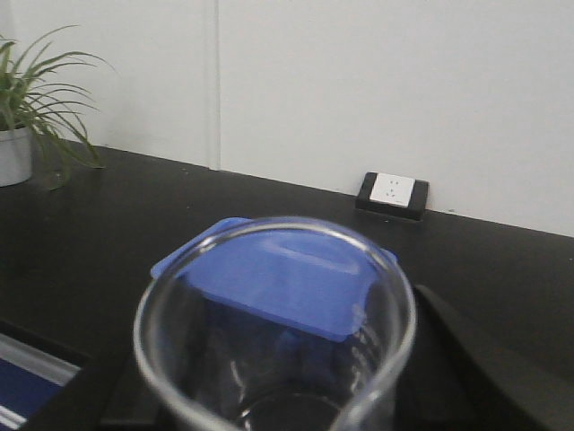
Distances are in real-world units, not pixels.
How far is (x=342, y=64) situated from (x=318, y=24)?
0.105m

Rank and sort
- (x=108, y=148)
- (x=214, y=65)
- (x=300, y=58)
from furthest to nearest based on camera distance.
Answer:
(x=108, y=148) → (x=214, y=65) → (x=300, y=58)

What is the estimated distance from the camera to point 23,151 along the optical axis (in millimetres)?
1032

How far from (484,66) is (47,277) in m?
0.902

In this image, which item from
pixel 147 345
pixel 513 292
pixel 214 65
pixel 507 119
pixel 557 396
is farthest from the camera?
pixel 214 65

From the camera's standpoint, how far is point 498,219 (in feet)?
3.275

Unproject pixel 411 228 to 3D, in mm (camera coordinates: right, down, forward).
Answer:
(263, 61, 932)

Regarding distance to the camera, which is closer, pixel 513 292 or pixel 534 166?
pixel 513 292

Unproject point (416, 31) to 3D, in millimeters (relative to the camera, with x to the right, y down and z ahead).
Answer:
(279, -360, 956)

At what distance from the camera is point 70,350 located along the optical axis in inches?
20.76

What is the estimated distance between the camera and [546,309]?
67.2 cm

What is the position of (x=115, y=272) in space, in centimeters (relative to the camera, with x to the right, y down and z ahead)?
(-26.8, 11.4, 69.5)

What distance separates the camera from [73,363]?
534mm

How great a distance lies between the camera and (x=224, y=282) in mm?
114

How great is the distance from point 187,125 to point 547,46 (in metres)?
0.883

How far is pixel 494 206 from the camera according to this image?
3.259 feet

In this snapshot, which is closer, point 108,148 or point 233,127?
point 233,127

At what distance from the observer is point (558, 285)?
74.1 cm

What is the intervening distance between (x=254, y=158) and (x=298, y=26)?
353 millimetres

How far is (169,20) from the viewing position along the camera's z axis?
1.182 m

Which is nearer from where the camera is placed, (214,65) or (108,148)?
(214,65)

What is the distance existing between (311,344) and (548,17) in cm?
97.6

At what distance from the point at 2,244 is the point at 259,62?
0.692 m
